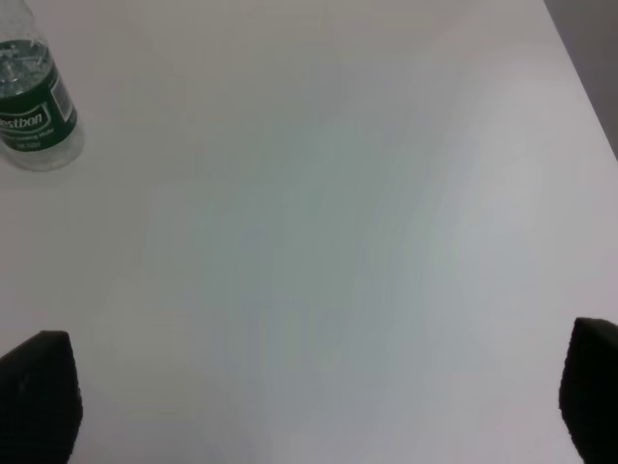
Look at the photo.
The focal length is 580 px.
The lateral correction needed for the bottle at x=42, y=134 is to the left.
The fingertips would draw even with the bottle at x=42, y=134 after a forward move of 26 cm.
